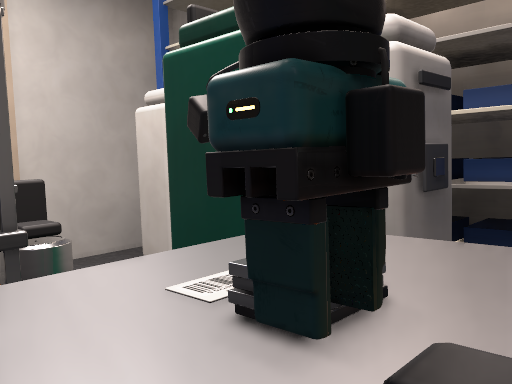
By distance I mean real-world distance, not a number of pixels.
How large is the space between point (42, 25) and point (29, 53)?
33.1cm

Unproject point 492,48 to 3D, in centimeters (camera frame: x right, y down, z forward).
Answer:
(139.6, -84.7, 269.3)

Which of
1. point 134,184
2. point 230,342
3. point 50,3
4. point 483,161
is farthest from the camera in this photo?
point 134,184

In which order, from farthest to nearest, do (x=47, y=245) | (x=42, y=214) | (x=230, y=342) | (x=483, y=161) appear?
(x=483, y=161)
(x=42, y=214)
(x=47, y=245)
(x=230, y=342)

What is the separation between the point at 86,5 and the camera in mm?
4931

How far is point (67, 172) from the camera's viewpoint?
482.8 cm

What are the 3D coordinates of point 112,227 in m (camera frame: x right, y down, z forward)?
(-1.641, 0.406, 5.220)

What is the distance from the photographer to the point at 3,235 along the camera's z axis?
1271 mm

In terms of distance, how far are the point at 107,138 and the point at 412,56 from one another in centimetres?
405.7

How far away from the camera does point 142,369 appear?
1.195 feet

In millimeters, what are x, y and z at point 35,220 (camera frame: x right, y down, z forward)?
(-1057, 137, 2188)

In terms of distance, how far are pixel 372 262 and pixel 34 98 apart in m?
4.999

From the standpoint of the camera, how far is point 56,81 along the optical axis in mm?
4721

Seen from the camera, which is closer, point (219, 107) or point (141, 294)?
point (219, 107)

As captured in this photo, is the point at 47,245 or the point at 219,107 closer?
the point at 219,107

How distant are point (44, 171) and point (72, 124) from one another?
58.3 cm

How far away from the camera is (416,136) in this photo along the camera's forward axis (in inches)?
7.45

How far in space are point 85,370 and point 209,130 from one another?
265mm

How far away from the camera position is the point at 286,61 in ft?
0.557

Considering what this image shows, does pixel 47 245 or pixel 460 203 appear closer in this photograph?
pixel 47 245

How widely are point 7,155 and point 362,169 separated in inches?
52.96

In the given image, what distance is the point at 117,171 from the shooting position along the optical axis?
206.58 inches

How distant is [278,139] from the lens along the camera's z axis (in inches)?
6.81
